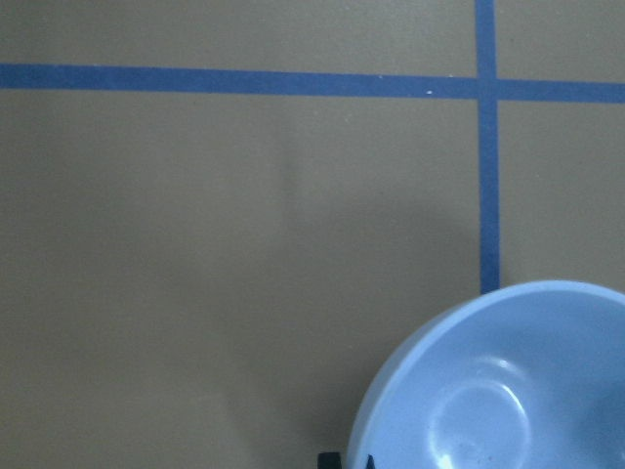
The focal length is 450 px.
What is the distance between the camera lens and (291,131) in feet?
0.649

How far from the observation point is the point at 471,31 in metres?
0.210

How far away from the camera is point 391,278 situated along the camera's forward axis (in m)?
0.205

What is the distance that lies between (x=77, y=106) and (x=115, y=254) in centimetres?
6.2

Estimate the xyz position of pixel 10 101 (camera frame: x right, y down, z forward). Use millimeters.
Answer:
(-121, -54, 181)

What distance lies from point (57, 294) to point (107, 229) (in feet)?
0.109

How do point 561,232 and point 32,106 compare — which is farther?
point 561,232

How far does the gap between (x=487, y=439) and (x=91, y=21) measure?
238mm

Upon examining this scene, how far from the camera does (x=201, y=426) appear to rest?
0.192 m

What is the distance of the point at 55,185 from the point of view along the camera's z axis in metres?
0.184

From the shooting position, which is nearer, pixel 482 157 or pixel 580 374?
pixel 580 374

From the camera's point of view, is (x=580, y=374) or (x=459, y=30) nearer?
(x=580, y=374)

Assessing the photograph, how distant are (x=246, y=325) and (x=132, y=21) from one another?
136 mm

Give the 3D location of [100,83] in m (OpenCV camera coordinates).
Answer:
(-0.087, -0.063, 0.186)

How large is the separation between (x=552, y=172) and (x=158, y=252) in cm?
18.5

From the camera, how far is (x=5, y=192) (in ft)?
0.594

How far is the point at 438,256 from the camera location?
20.8cm

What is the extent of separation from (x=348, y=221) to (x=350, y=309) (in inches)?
1.54

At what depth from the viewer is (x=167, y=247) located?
19.0cm

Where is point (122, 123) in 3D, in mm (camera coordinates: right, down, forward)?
(-79, -47, 187)

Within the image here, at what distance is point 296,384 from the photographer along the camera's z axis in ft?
0.652
